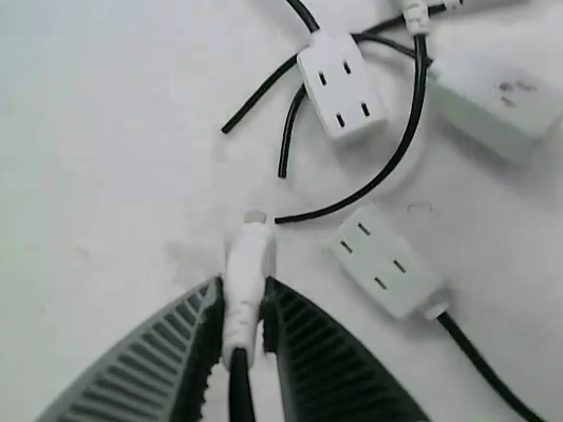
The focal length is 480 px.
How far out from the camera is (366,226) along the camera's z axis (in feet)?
0.766

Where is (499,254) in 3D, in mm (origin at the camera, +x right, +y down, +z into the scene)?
(96, 19, 216)

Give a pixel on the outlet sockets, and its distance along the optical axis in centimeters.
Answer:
[341,84], 22.2 centimeters

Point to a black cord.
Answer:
(240, 396)

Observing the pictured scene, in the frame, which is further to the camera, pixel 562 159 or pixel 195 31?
pixel 195 31

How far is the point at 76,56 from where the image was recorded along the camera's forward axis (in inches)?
11.91

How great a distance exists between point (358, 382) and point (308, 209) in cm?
15.8

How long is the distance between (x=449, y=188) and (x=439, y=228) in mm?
19

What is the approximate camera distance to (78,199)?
0.952 ft

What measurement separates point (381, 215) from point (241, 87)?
0.346ft

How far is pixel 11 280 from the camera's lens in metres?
0.301

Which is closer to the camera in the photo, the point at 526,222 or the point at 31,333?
the point at 526,222

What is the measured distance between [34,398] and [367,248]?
223 mm

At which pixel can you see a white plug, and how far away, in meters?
(247,252), 0.128 meters

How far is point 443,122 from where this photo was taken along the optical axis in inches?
9.02

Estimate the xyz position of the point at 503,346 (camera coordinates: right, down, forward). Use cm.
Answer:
(9.6, 5.9, 21.2)

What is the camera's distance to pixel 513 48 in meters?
0.223

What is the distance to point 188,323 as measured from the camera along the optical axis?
0.106m

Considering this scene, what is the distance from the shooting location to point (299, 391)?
89mm

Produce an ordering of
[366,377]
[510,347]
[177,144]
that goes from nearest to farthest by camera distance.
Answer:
[366,377]
[510,347]
[177,144]
